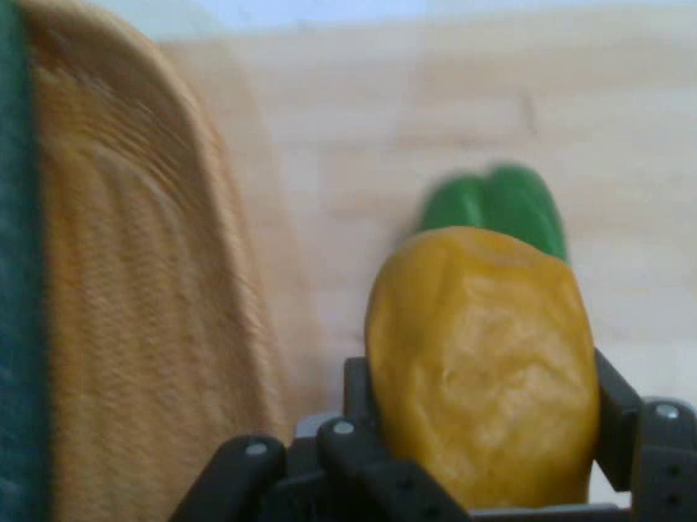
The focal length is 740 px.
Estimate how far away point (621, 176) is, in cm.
34.9
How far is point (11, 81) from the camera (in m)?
0.329
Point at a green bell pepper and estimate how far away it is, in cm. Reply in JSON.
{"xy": [507, 200], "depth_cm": 31.2}
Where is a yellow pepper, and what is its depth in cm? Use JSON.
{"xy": [480, 344], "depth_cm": 15.2}
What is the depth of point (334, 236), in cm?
36.3
